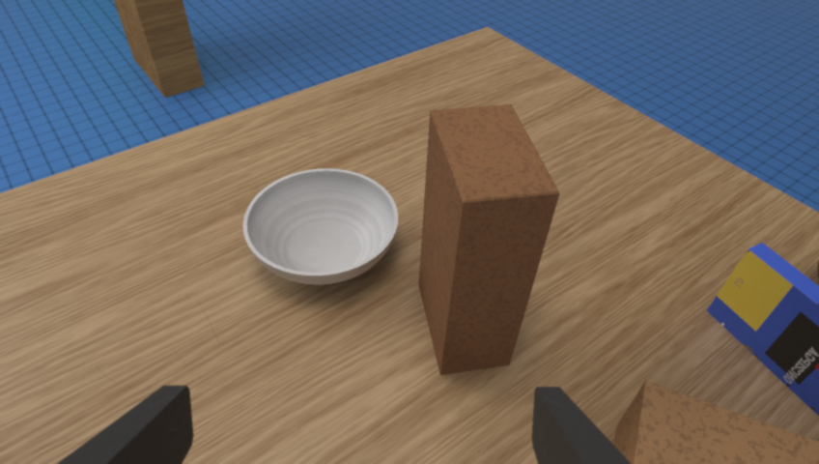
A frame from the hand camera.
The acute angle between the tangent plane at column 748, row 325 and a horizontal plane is 90 deg.
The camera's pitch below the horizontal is 45 deg.
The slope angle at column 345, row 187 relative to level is 62 deg.
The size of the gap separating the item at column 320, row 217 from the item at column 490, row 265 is 0.022 m.
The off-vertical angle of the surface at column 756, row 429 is 90 deg.
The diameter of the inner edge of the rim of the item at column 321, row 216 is 0.102 m.
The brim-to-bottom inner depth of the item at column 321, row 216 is 0.032 m.
